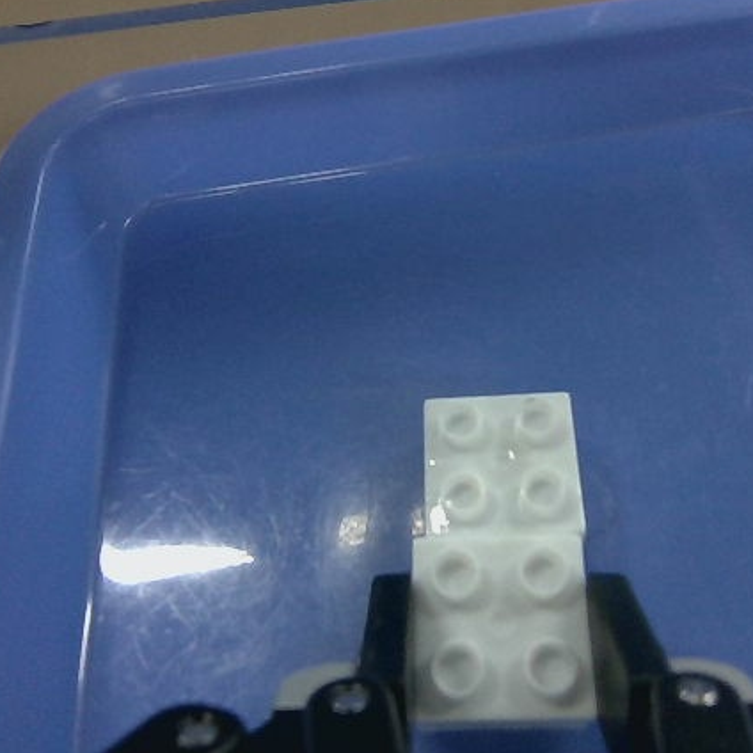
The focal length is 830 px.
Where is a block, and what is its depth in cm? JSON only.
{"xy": [499, 453], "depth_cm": 17.1}
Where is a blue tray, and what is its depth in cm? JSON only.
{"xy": [705, 214], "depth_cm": 23.1}
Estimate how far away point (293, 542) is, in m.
0.186
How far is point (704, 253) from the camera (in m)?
0.223
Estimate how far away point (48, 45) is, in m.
0.298
